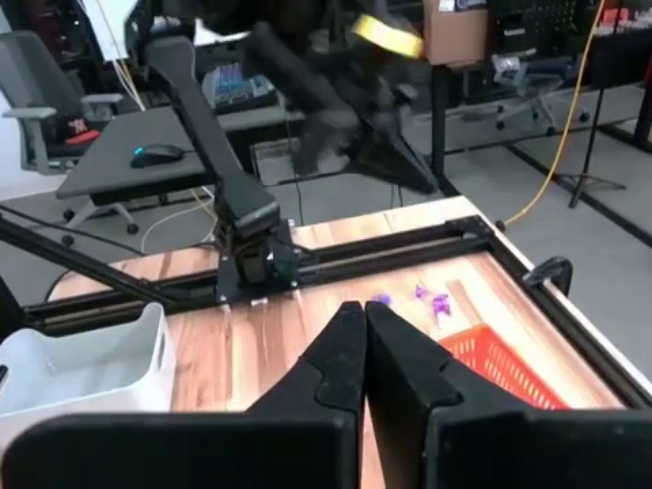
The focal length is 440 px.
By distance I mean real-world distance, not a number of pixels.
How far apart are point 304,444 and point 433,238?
719mm

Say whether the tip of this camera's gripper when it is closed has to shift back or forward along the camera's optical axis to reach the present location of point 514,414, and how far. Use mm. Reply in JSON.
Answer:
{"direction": "back", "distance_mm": 70}

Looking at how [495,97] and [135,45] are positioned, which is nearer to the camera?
[135,45]

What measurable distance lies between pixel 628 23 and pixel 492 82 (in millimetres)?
1327

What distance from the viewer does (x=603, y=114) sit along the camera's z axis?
3358mm

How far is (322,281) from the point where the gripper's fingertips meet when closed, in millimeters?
569

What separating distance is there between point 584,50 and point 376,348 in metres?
2.49

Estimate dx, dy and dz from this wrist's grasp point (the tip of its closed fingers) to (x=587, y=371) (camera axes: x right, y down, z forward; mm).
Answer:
(281, 124, 378)

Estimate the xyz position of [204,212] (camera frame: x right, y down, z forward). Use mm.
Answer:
(-771, -202, 2782)

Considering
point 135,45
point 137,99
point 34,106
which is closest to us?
point 135,45

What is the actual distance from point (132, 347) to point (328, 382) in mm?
572

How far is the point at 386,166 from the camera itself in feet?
1.24

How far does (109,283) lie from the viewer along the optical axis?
2.011ft

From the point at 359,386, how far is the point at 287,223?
0.73m

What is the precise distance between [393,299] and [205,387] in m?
0.28

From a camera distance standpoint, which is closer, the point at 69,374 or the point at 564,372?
the point at 564,372

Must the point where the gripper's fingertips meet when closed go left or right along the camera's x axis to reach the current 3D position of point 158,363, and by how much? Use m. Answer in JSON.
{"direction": "left", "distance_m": 0.198}

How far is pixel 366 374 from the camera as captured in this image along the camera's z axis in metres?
0.07

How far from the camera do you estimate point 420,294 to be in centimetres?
63.3

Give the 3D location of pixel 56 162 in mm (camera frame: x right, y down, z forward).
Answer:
(-1514, -461, 2442)

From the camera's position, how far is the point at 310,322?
609 mm

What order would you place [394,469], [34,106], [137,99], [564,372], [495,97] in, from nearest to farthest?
[394,469] < [564,372] < [34,106] < [137,99] < [495,97]

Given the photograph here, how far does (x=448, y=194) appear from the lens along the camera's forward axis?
2612 mm

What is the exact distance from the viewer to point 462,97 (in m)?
3.62

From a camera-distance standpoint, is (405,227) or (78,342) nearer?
(78,342)

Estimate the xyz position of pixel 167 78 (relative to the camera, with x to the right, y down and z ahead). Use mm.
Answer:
(-208, -219, 574)

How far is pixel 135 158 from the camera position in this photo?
1019 mm
